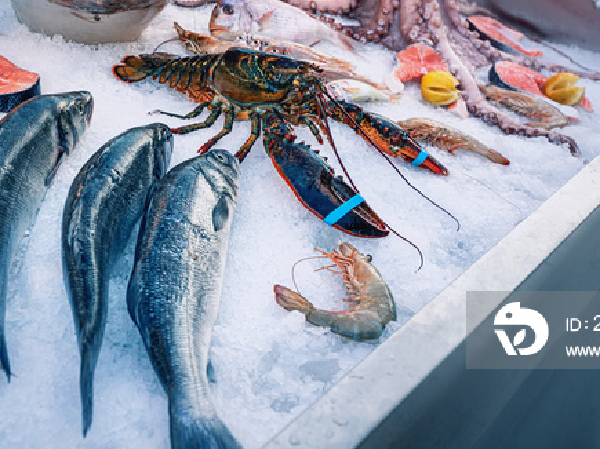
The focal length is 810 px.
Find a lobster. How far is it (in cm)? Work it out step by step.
Location: (276, 117)
Edges: (127, 57), (447, 172)
Size in the image = sqrt((447 - 127)^2 + (172 - 57)^2) = 340 px
Physical size ≈ 40.5 cm
Distance from the camera = focal length * physical size / size in the image = 810 * 40.5 / 340 = 96.5 cm
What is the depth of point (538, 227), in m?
0.787
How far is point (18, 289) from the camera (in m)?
0.749
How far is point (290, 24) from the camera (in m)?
1.293
